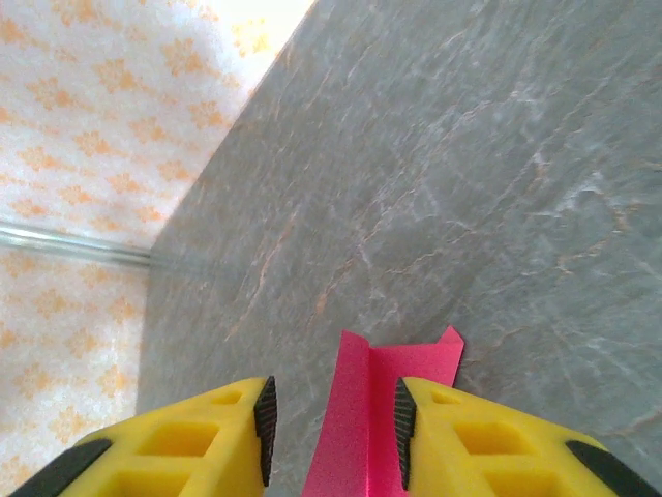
Move the jaws to point at the pink paper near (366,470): how far each way (centimeters)? No need to be exact. Tell me briefly.
Just 2 centimeters right and 16 centimeters down.
How far forward along the gripper's pointing direction does the pink paper sit relative to the gripper's fingertips (centimeters)? No need to be exact. Tell me briefly.
Approx. 9 centimeters.
